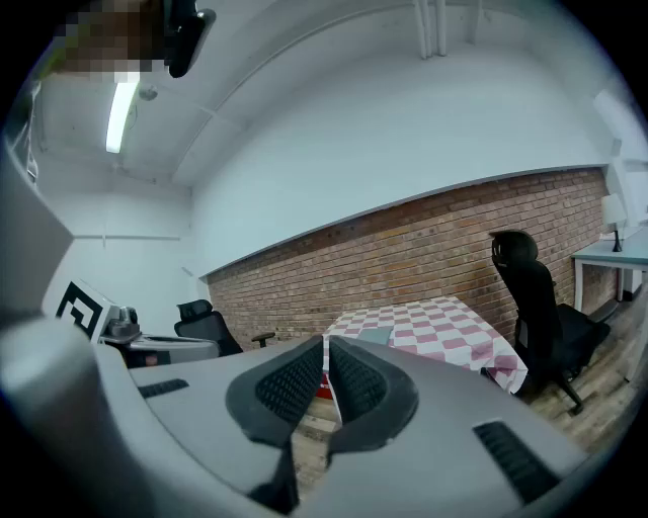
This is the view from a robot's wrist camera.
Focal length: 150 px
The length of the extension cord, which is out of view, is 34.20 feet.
Q1. what is distance of the spot at pixel <311, 118> to the camera
A1. Approximately 110.5 cm

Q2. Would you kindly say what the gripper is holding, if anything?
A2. The gripper doesn't appear to be holding anything.

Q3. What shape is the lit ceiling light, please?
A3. Long and narrow, like a strip.

Q4. How much distance separates the camera from the spot at pixel <304, 335>?
A4. Approximately 134.6 cm

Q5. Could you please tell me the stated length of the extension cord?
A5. The extension cord is 34.20 feet long.

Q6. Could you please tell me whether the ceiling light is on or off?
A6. It is on.

Q7. Looking at this photo, what's the depth of the spot @ <378, 334>?
A7. Approximately 65.6 cm

